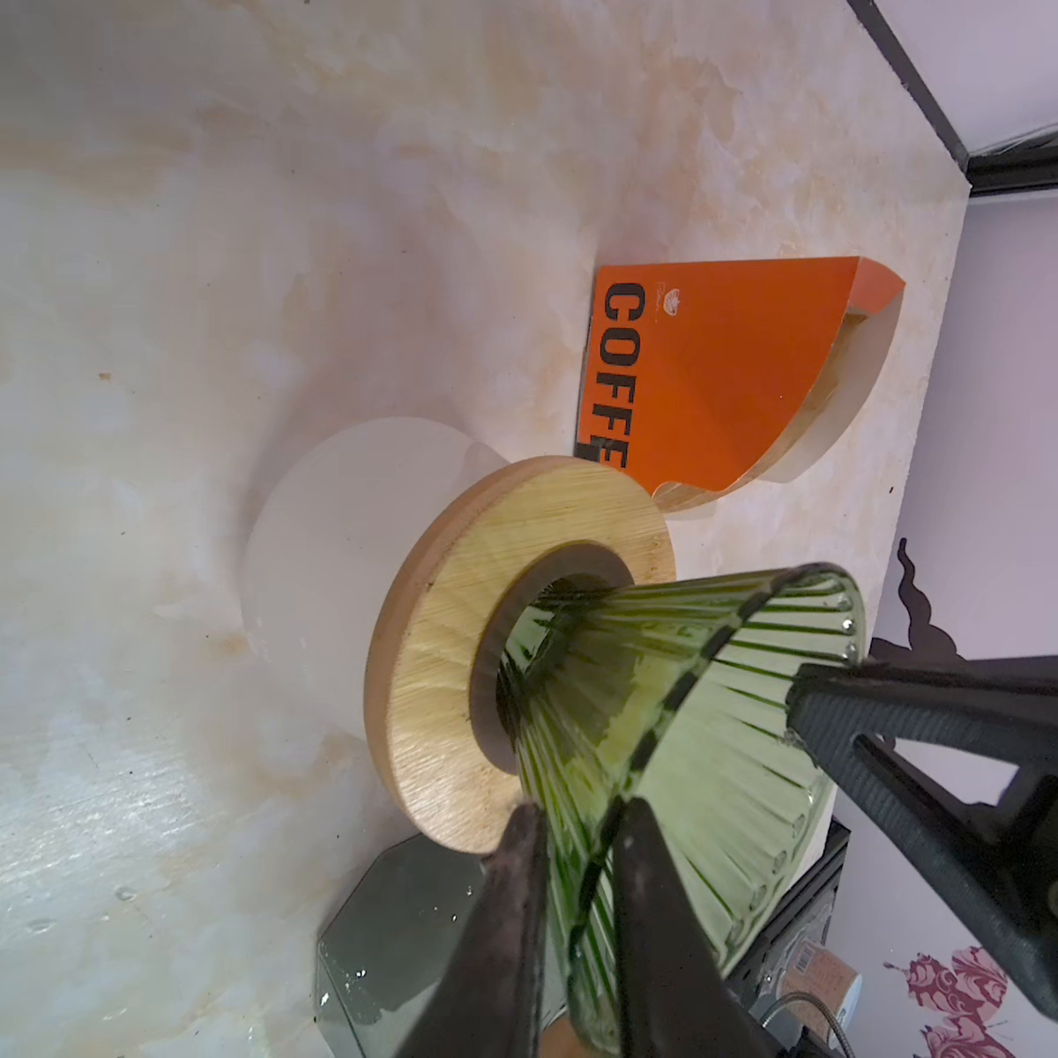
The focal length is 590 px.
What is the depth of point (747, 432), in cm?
22.0
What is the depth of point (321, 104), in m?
0.18
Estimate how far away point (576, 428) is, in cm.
28.0
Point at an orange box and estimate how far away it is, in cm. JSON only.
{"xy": [737, 354], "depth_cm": 22.1}
